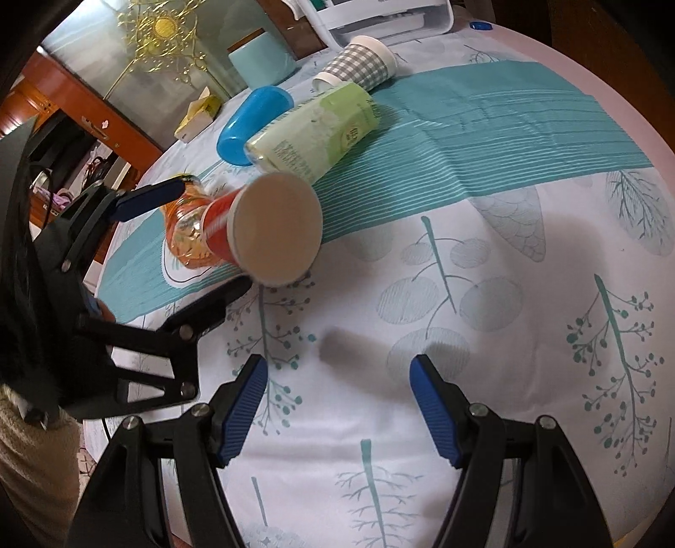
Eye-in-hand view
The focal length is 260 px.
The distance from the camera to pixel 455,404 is 7.8 centimetres.
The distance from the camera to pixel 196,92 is 49.0 centimetres.
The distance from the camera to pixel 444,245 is 14.6 centimetres.
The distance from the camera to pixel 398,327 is 14.0 centimetres.
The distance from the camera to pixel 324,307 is 16.4 centimetres.
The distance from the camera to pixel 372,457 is 11.8 centimetres.
